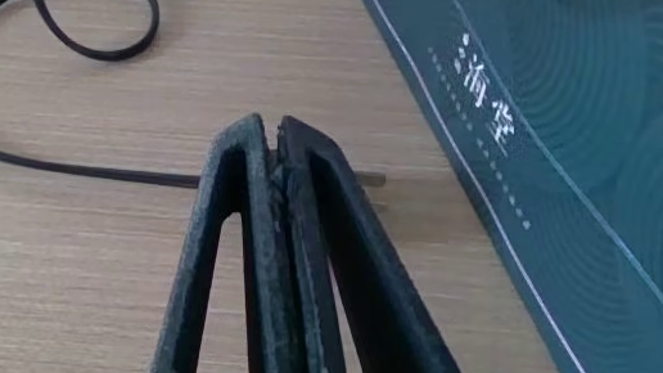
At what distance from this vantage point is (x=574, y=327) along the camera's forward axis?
266 mm

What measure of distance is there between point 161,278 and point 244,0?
6.55 inches

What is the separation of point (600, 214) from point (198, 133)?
156mm

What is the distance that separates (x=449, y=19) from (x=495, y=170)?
59 millimetres

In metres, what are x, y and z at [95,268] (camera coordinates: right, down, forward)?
(-0.082, 0.028, 0.277)

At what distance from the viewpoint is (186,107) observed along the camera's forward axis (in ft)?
1.111

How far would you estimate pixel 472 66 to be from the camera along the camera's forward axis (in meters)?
0.301

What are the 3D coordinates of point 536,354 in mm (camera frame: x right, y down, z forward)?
(64, 54, 283)

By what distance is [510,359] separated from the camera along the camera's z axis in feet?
0.917

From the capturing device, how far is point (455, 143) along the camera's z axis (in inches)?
12.87

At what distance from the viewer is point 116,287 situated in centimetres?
27.4

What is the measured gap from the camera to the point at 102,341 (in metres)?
0.258

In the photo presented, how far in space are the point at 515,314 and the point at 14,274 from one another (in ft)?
0.560

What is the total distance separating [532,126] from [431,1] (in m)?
0.079

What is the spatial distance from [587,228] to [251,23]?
191 mm

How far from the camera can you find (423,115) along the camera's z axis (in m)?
0.353

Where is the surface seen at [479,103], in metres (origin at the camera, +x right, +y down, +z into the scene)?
(0.050, -0.029, 0.302)

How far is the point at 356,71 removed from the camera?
0.366 metres
